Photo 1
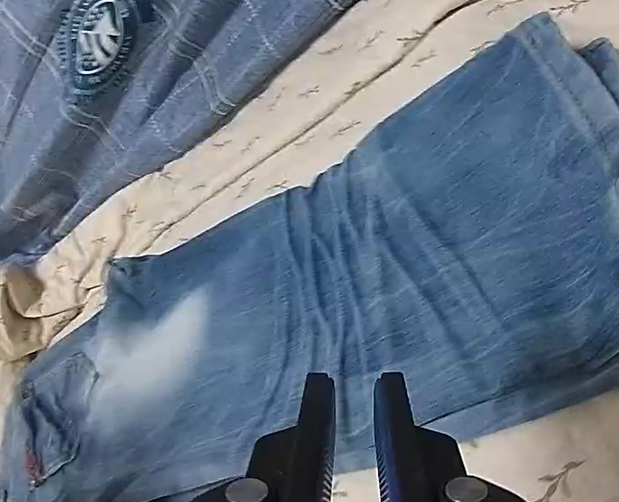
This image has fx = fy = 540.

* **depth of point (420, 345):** 22.3 centimeters.
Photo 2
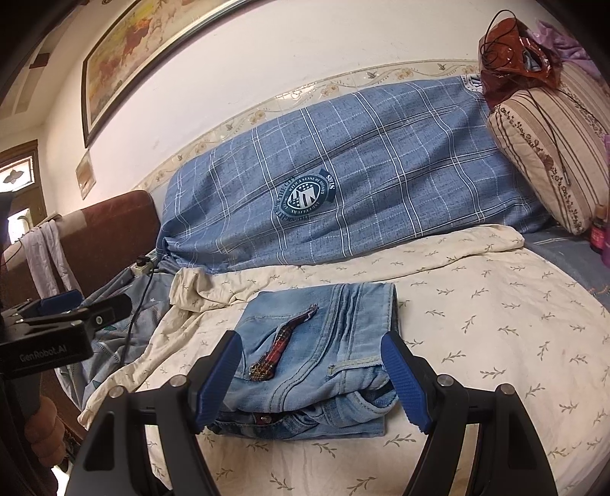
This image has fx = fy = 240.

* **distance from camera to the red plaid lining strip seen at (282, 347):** 23.7 centimeters.
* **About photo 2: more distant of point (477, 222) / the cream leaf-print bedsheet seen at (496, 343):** Point (477, 222).
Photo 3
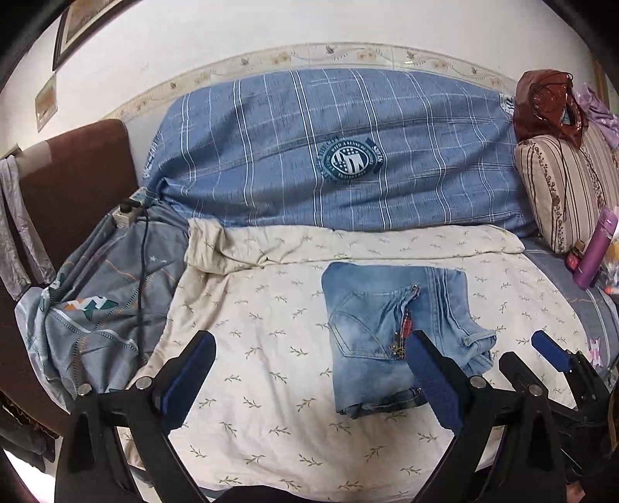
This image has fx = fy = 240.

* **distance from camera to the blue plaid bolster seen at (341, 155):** 50.3 centimeters.
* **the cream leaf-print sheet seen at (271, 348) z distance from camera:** 32.0 centimeters.
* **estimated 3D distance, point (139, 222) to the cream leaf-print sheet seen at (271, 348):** 45.2 centimeters.
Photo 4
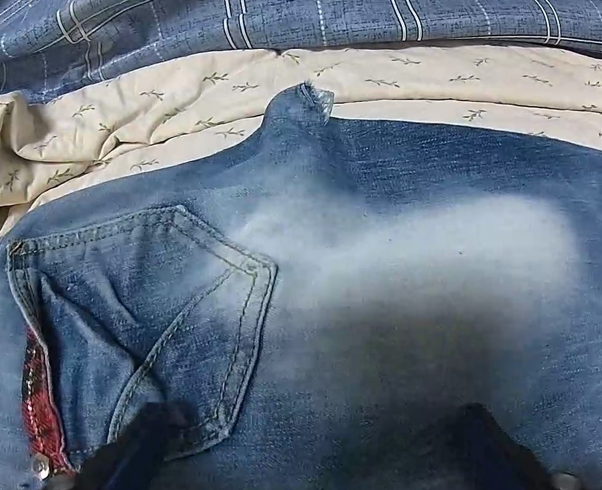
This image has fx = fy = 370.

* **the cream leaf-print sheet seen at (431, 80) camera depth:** 25.5 centimeters.
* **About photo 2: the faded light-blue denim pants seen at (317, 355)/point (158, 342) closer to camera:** The faded light-blue denim pants seen at (317, 355).
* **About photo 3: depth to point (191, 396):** 7.6 centimeters.
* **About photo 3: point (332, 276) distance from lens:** 35.0 centimeters.
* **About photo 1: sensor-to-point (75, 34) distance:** 53.4 centimeters.
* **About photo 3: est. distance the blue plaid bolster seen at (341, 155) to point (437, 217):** 26.8 centimeters.
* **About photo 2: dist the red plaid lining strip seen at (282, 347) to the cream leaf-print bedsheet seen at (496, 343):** 22.9 centimeters.
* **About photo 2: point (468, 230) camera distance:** 38.9 centimeters.
